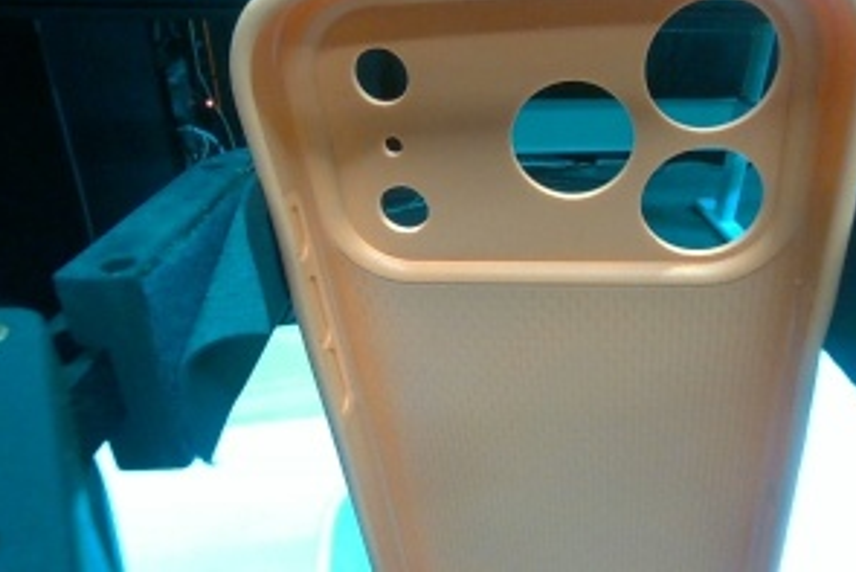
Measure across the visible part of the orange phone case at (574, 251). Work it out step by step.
Physical size ≈ 7.5 cm
Opposite edges: (282, 251), (842, 251)
Apparent size = 842 − 282 = 560 px
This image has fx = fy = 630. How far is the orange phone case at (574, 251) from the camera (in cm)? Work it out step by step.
Depth = focal length × physical size ÷ apparent size = 630 × 7.5 ÷ 560 = 8.4 cm
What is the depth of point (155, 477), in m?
0.27
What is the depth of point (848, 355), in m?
0.09
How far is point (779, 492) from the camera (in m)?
0.10
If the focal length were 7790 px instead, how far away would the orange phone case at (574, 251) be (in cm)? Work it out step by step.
Depth = focal length × physical size ÷ apparent size = 7790 × 7.5 ÷ 560 = 104.3 cm
